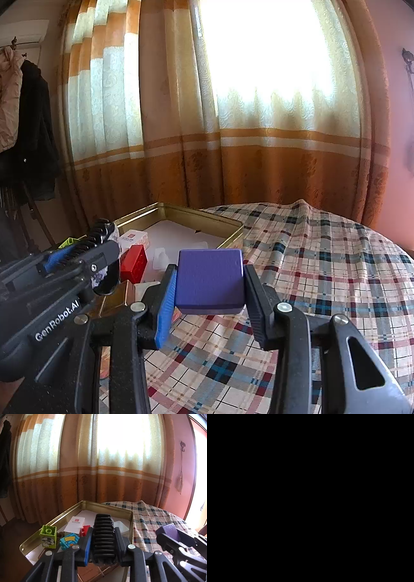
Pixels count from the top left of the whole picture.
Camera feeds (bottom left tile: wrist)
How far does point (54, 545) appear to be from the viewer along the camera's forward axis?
0.459 ft

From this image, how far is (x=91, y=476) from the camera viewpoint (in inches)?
27.07

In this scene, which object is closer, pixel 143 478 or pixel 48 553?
pixel 48 553

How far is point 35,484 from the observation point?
2.591 feet

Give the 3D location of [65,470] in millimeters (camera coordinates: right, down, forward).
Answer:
(-284, -219, 623)

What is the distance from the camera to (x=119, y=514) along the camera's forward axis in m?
0.32

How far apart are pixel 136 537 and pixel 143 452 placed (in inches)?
24.76

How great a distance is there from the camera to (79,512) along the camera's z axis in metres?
0.33

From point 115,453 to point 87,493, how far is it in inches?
15.83

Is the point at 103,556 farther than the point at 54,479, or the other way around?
the point at 54,479

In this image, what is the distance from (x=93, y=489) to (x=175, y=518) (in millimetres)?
606

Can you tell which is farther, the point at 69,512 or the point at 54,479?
the point at 54,479

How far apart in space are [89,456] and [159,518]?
2.131 ft

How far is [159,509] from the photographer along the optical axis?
41.4 cm

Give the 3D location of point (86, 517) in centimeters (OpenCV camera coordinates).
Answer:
(-6.0, 6.8, 30.6)

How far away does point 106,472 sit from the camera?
0.68 m

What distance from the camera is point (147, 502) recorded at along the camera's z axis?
0.70 meters
